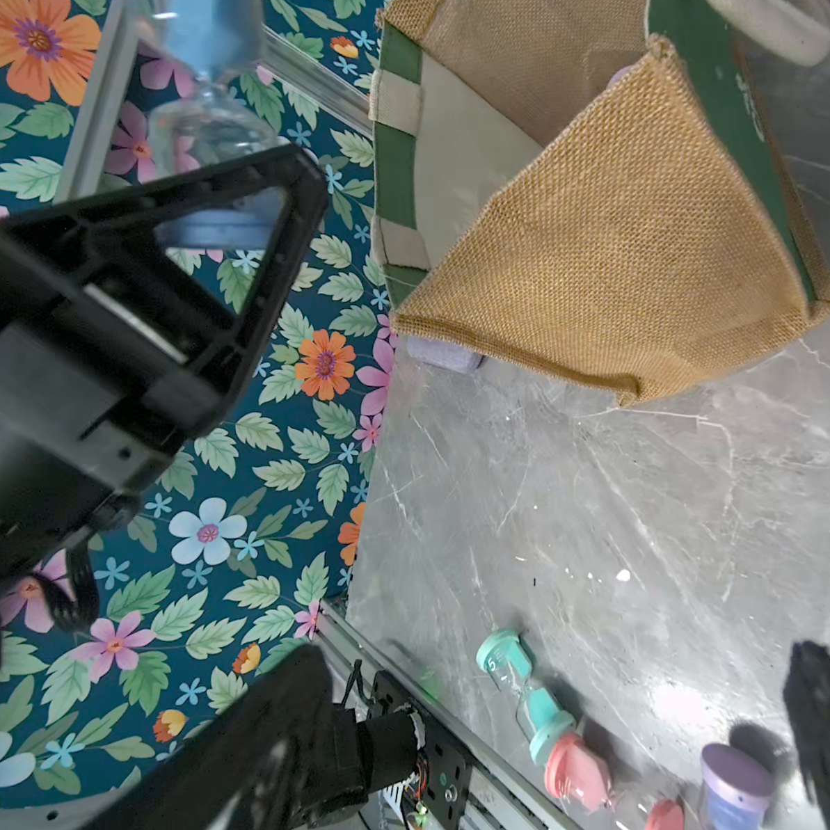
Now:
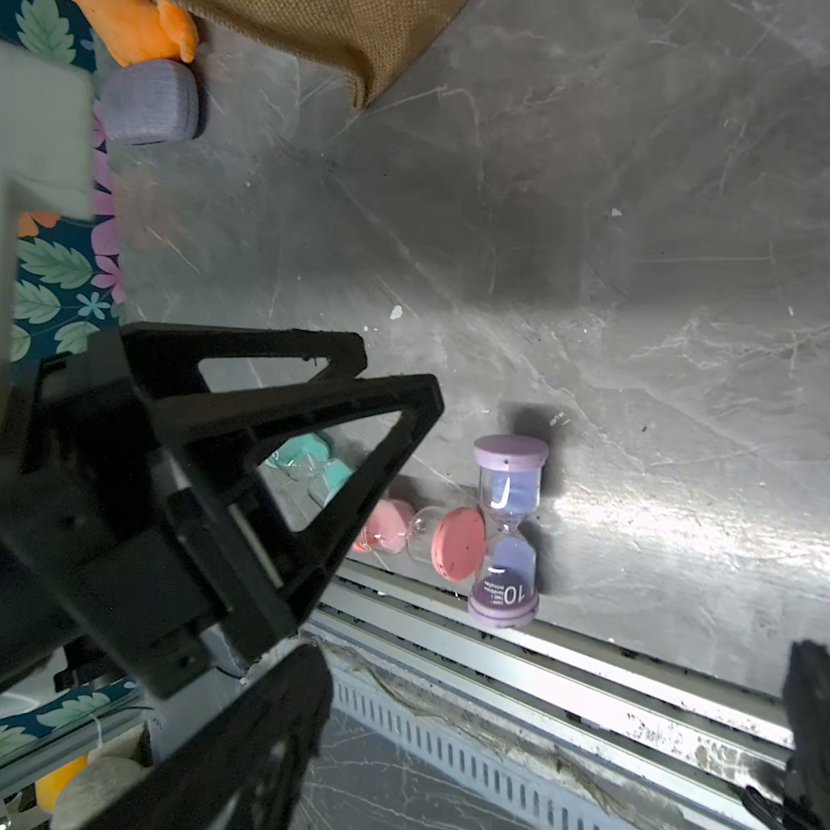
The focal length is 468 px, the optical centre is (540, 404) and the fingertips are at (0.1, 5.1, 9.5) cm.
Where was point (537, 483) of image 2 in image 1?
[760, 821]
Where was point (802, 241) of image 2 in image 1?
out of view
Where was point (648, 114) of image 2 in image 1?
out of view
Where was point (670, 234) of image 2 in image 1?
out of view
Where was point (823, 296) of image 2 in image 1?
out of view
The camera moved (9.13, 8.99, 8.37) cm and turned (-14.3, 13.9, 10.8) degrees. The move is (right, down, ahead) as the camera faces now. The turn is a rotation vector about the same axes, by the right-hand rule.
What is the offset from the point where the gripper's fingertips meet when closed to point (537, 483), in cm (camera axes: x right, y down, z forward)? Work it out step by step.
In image 1: (760, 821)
Lens distortion: small
Without the rotation = (760, 821) rotated by (14.3, -13.9, -10.8) degrees = (659, 597)
Disparity in x = 659 - 537 = 122 px
Pixels from centre = 659 - 540 = 119 px
Depth = (focal length * move right - pixels from centre * move ahead) / disparity = (468 * 9.13 - 119 * 8.37) / 122 = (4272.84 - 996.03) / 122 = 3276.81 / 122 = 26.9 cm
Right of the camera ≈ -0.2 cm
Down from the camera ≈ 4.3 cm
From the fingertips = (right, down, depth) - fingertips = (-0.2, 4.3, 26.9) - (0.1, 5.1, 9.5) = (-0.3, -0.8, 17.4) cm
Between the fingers? no
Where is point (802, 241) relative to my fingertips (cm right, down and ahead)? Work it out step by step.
In image 1: out of view, so can't triangulate
Depth ≈ 21.0 cm
Right of the camera ≈ 11.7 cm
Down from the camera ≈ -6.8 cm
From the fingertips = (right, down, depth) - fingertips = (11.7, -6.8, 21.0) - (0.1, 5.1, 9.5) = (11.6, -11.9, 11.5) cm
Between the fingers? no
